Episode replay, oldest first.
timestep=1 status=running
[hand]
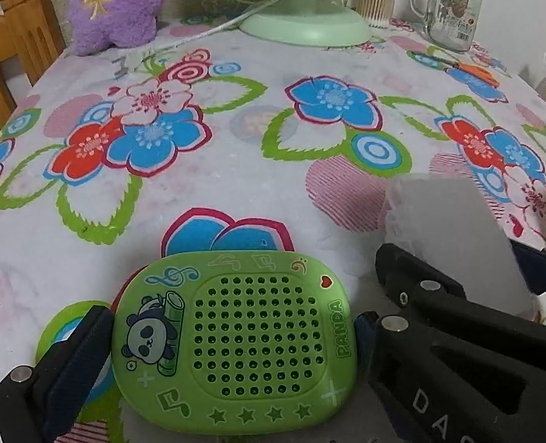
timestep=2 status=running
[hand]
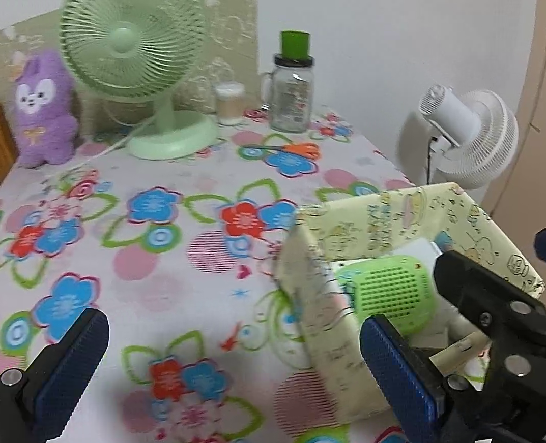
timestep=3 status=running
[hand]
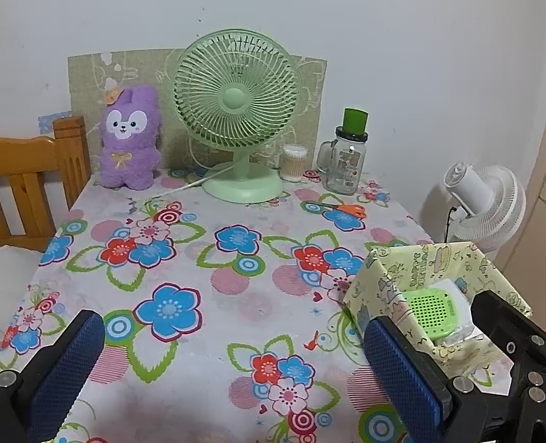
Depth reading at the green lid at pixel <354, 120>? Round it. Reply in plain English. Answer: I'd estimate 24 inches.
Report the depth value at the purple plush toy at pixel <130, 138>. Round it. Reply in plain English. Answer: I'd estimate 22 inches.
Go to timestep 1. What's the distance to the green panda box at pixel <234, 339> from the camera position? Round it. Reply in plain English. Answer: About 4 inches.
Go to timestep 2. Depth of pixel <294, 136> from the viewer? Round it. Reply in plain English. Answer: About 22 inches.
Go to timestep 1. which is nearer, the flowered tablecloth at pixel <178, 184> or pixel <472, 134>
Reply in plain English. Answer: The flowered tablecloth at pixel <178, 184> sits closer.
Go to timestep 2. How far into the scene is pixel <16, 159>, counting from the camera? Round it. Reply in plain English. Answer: Around 20 inches.
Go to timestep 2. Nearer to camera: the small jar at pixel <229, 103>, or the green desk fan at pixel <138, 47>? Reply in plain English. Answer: The green desk fan is nearer.
